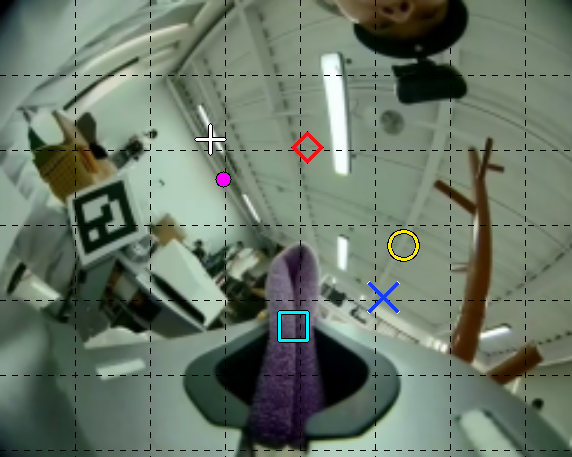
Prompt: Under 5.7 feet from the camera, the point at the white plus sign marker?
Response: no

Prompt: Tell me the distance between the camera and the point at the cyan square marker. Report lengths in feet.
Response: 0.2 feet

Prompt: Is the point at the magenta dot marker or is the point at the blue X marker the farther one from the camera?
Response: the point at the magenta dot marker

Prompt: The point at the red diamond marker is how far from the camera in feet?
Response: 7.3 feet

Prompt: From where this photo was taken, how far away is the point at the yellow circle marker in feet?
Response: 6.2 feet

